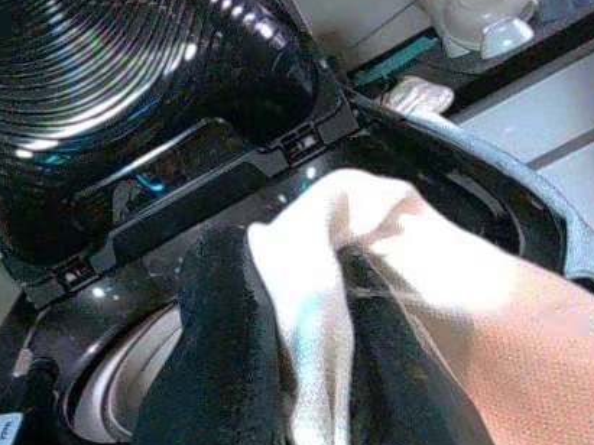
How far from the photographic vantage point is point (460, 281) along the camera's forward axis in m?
0.099

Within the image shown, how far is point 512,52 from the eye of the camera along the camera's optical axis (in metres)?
1.081

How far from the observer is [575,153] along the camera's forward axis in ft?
3.669

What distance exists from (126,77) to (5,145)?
0.169 meters

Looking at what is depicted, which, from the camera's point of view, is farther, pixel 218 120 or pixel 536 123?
pixel 536 123

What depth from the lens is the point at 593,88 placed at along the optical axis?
1.058 m

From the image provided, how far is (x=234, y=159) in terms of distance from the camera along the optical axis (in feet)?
2.377

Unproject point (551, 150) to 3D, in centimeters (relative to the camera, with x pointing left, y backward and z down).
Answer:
(-46.2, -111.4, -13.1)

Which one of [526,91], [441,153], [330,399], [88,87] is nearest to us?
[330,399]

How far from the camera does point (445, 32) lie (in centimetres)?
124.1

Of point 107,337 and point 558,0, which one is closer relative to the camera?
point 107,337

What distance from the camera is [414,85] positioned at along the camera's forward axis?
122.4 centimetres

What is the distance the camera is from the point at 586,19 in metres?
1.040

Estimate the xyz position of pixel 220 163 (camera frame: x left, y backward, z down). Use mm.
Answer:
(98, -725, -73)

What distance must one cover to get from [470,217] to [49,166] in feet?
1.574

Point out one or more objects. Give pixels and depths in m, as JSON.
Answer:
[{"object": "ribbed glossy black washing-machine lid", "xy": [129, 58], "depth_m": 0.660}]

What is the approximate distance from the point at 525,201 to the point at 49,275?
0.566 metres

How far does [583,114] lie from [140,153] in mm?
803
